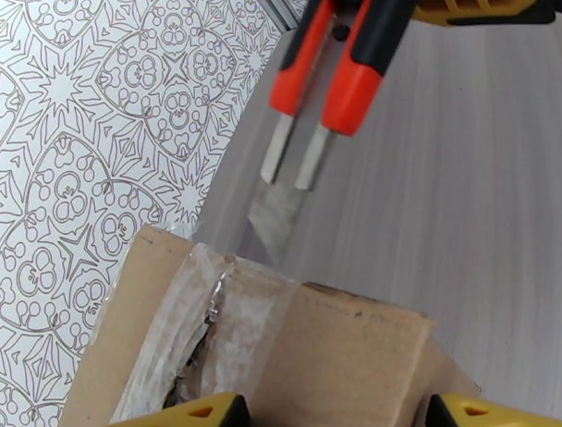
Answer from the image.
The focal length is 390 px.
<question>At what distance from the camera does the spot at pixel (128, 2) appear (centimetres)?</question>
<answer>38.5 centimetres.</answer>
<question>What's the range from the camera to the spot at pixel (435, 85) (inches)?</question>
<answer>13.3 inches.</answer>
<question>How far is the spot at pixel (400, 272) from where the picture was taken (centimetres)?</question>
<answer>26.6 centimetres.</answer>
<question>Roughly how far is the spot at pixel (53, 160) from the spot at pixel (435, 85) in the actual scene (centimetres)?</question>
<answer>37.8 centimetres.</answer>
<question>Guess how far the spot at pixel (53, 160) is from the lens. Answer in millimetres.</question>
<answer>325 millimetres.</answer>
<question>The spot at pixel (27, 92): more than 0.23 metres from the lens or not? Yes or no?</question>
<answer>Yes.</answer>
